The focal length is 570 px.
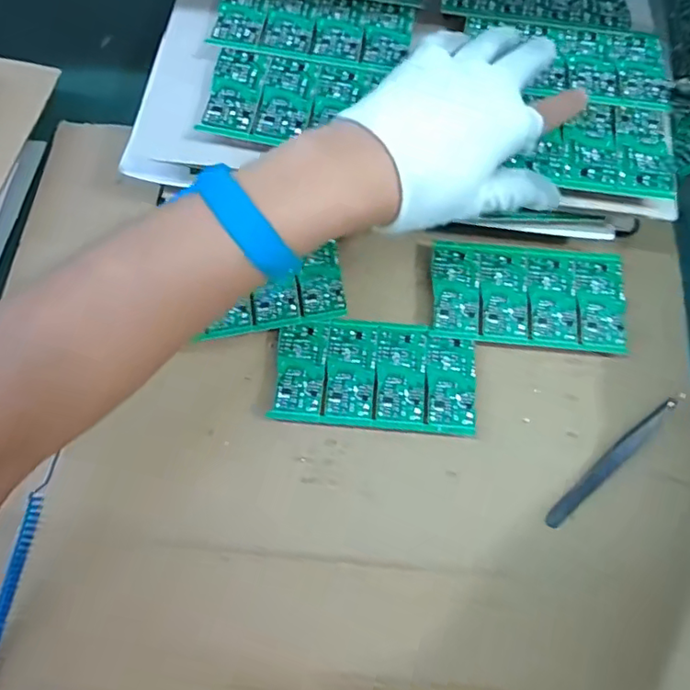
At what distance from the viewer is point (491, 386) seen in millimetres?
406

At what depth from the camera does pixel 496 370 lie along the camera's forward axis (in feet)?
1.341

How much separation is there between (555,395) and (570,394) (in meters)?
0.012

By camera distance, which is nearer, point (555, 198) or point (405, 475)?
point (555, 198)

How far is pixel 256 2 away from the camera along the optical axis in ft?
1.225

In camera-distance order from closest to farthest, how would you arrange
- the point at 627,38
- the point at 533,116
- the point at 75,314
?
the point at 75,314
the point at 533,116
the point at 627,38

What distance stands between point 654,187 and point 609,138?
0.140 feet

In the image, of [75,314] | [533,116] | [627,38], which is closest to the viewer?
[75,314]

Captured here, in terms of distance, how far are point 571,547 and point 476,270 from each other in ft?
0.626

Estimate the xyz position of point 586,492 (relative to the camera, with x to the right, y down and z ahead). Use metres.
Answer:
(0.159, 0.092, 0.383)

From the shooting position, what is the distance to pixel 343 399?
39.1 cm

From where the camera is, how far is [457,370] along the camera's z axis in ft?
1.292

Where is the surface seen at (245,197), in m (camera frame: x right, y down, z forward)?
(-0.049, -0.075, 0.277)

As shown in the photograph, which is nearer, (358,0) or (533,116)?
(533,116)

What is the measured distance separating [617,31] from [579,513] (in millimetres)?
333

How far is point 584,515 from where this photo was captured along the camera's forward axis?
38.1 centimetres

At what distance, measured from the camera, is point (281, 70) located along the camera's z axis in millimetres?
357

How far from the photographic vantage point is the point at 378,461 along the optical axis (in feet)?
1.308

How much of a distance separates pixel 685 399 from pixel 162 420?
0.351 metres

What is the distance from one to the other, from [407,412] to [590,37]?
292 mm

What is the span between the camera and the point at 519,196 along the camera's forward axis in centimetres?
33.1

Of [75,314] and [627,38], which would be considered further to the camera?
[627,38]

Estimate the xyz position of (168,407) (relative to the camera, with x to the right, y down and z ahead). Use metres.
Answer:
(-0.121, 0.039, 0.407)
